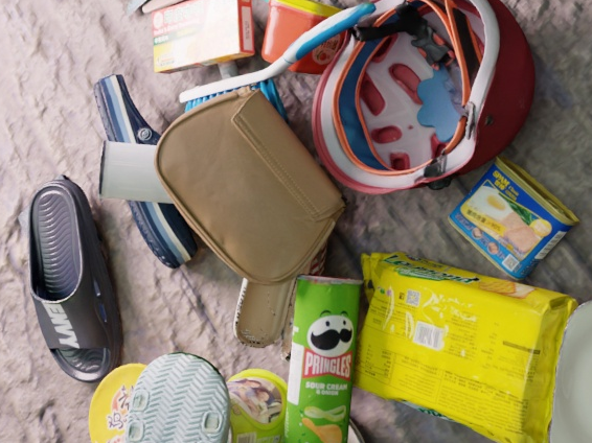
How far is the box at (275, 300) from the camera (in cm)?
108.4
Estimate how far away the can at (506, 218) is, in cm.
96.9
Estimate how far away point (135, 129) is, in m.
1.130
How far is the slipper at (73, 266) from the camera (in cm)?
122.6
